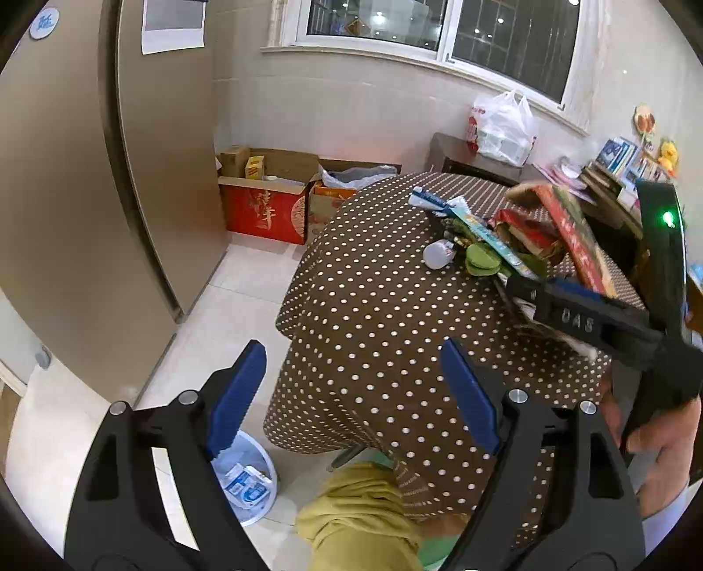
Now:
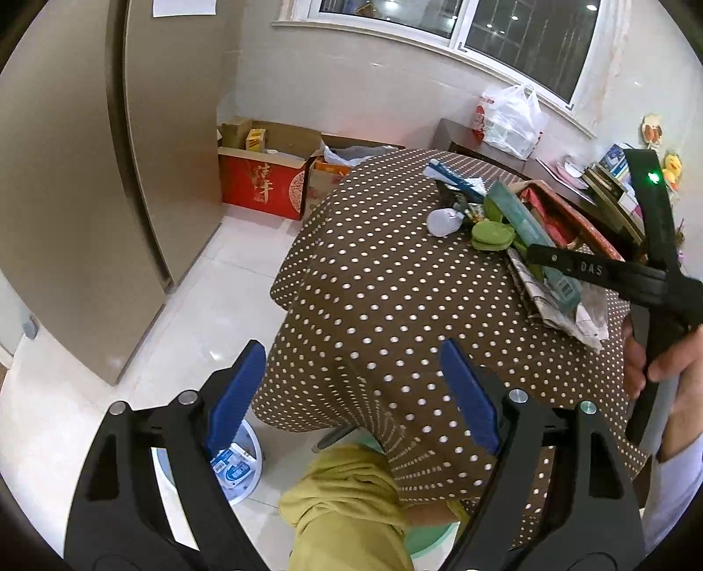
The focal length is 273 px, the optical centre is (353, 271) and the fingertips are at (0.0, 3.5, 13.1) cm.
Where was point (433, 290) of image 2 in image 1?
[426, 315]
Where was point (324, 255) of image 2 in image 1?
[321, 290]
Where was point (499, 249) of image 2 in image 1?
[490, 273]
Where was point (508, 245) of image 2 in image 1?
[498, 270]
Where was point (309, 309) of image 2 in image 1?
[310, 334]
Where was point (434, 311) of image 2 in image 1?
[427, 334]
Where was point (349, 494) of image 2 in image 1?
[363, 510]
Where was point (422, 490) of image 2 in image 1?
[418, 506]
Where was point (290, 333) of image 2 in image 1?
[295, 356]
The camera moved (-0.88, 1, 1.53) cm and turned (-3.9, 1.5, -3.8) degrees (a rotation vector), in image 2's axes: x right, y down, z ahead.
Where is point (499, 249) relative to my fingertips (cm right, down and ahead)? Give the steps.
Same point in image 1: (490, 273)
Lens distortion: too large to triangulate
Estimated depth ≈ 22.8 cm
Right of the camera ≈ 13.6 cm
Down from the camera ≈ -2.1 cm
Offset = (right, down, depth) - fingertips = (13.6, -2.1, 22.8) - (0.0, 3.5, 13.1) = (13.6, -5.6, 9.7) cm
Would closing now pinch that exact spot? no
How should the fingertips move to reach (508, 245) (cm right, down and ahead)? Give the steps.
Same point in image 1: (498, 270)
Lens distortion: too large to triangulate
Estimated depth ≈ 22.7 cm
Right of the camera ≈ 14.6 cm
Down from the camera ≈ -2.5 cm
Offset = (right, down, depth) - fingertips = (14.6, -2.5, 22.7) - (0.0, 3.5, 13.1) = (14.6, -6.0, 9.6) cm
Would closing now pinch that exact spot? no
